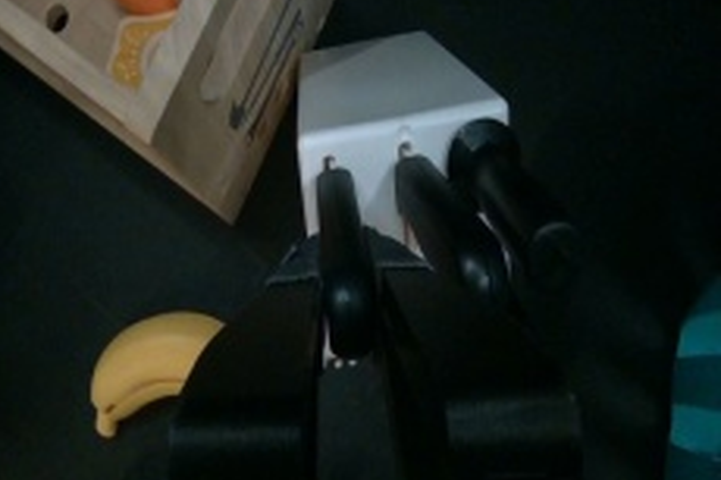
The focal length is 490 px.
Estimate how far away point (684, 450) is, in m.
0.233
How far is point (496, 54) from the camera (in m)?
0.295
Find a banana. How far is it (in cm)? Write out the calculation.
Pixel: (148, 362)
Edges: (92, 399), (213, 320)
Size in the image = √((213 - 92)² + (399 - 320)²) = 145 px
Physical size ≈ 7.2 cm
Distance = focal length · physical size / size in the image = 490 · 7.2 / 145 = 24.3 cm
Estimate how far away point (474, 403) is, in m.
0.072
